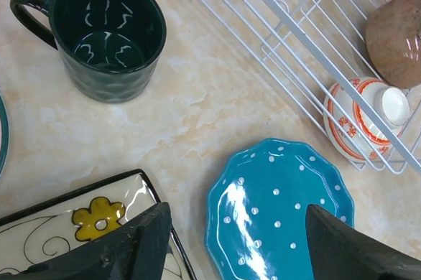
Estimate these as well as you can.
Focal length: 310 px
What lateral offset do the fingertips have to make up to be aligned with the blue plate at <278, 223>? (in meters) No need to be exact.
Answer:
Right 0.05 m.
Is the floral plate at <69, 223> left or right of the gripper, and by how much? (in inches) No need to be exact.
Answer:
Left 6 in.
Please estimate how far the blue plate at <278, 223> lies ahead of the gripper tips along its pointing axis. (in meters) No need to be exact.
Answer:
0.11 m.
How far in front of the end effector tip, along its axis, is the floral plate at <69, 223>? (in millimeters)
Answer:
64 mm.
